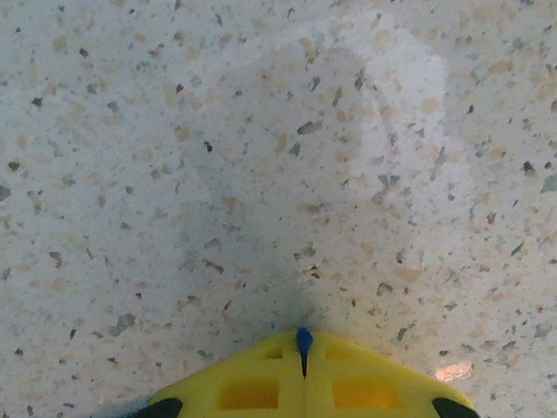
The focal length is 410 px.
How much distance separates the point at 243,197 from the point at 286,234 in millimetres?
12

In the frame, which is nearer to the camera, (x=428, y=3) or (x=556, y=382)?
(x=428, y=3)

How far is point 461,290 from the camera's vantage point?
0.090 meters

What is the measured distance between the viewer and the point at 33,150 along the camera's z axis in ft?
0.280

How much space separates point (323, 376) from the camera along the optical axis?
0.229ft

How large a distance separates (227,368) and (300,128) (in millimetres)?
48

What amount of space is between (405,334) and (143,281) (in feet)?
0.202

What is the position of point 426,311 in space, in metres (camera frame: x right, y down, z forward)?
(0.034, 0.024, 0.092)

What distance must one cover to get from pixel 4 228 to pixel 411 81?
0.092m

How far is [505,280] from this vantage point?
89 millimetres

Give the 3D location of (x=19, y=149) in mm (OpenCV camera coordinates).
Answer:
(-54, -12, 85)

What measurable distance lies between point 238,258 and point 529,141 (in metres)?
0.067

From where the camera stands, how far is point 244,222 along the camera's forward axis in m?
0.088

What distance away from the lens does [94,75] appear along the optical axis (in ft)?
0.267

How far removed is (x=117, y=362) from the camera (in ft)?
0.320

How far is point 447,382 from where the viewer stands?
9.6 cm

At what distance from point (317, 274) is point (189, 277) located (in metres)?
0.029

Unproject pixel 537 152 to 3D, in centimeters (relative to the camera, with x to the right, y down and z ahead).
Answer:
(5.5, -1.2, 8.2)

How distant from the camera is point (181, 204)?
0.087 m

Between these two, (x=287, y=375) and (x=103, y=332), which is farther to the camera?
(x=103, y=332)

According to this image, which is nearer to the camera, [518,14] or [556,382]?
[518,14]
